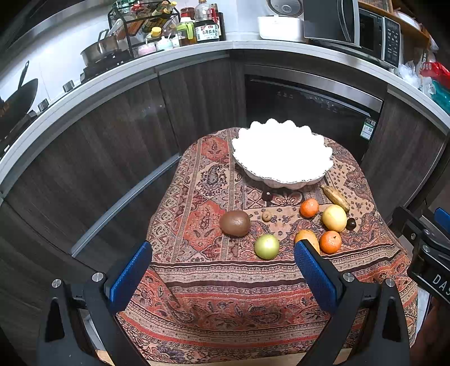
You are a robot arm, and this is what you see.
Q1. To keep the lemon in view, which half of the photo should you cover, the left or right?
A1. left

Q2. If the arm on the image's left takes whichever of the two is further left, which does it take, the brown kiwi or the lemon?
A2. the brown kiwi

